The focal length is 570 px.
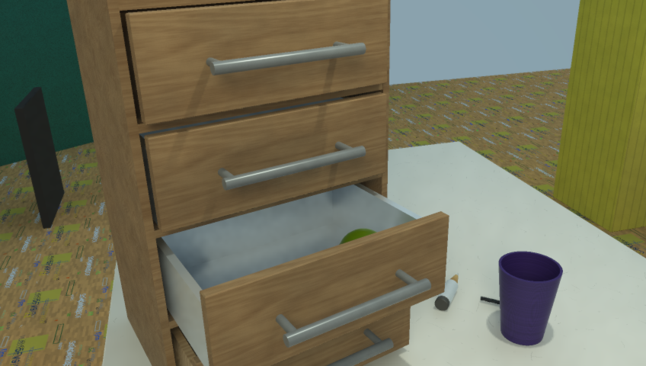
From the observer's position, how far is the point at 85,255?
2.533 meters

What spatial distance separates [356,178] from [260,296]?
0.658 ft

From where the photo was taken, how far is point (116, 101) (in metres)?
0.501

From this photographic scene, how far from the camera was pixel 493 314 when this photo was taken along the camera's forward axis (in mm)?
744

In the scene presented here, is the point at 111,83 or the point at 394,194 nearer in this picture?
the point at 111,83

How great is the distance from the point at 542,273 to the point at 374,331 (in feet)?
0.744

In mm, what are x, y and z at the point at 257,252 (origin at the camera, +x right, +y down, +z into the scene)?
(-79, 83, 685)

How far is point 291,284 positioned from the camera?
0.482 meters

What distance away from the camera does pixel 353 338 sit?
0.623 metres

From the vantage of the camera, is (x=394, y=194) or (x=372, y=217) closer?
(x=372, y=217)

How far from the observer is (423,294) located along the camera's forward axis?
0.580 m

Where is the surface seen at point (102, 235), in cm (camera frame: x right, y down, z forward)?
(-105.4, 25.0, 271.5)

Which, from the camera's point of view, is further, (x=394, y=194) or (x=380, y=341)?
(x=394, y=194)

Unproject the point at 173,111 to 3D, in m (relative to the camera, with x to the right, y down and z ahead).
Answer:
(-0.129, -0.061, 0.488)

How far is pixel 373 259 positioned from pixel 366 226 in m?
0.156

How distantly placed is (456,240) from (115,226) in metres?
0.535

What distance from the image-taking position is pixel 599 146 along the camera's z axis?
2.590 metres

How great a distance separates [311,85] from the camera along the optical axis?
553 millimetres

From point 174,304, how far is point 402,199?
619mm

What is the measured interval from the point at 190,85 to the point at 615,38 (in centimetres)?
242.0

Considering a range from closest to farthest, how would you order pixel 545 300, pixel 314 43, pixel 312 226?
pixel 314 43
pixel 545 300
pixel 312 226

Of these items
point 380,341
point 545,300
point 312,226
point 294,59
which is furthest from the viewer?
point 312,226

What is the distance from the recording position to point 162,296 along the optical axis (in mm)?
551
